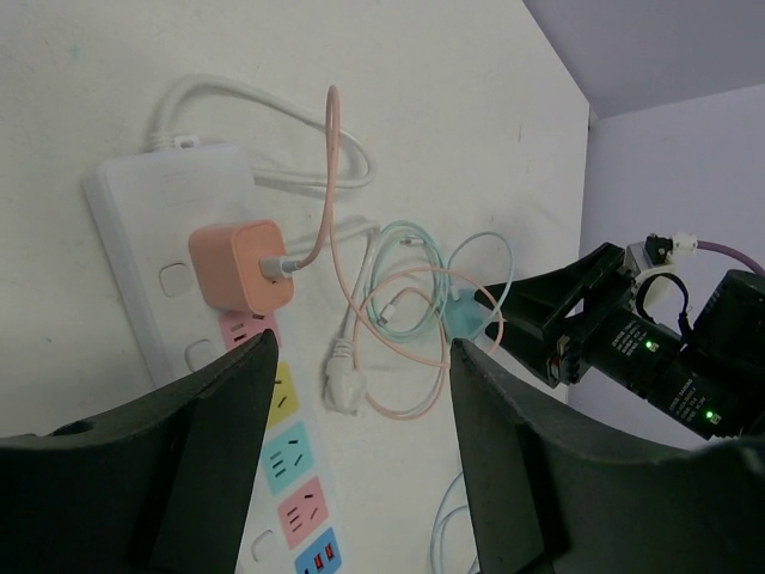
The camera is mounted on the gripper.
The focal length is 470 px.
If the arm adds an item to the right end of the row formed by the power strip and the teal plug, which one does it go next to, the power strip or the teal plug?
The teal plug.

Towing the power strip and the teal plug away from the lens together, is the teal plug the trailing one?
No.

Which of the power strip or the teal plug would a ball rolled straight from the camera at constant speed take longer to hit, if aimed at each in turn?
The teal plug.

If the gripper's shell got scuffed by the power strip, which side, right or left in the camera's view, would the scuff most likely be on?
Left.

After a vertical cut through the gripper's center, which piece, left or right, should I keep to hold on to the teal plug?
Right.

